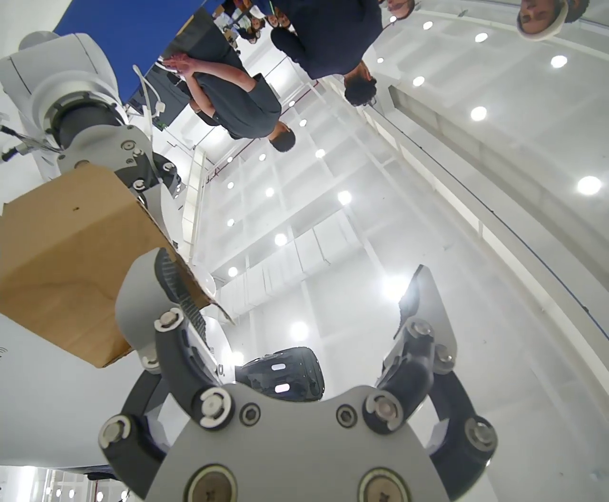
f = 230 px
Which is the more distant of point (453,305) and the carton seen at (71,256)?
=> point (453,305)
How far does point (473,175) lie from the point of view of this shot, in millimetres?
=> 3800 millimetres
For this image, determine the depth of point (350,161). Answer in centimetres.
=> 557.1 centimetres
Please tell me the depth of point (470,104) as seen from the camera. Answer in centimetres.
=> 371.2 centimetres
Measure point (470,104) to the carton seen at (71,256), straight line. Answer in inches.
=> 214.8 inches
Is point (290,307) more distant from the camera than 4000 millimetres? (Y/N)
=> Y
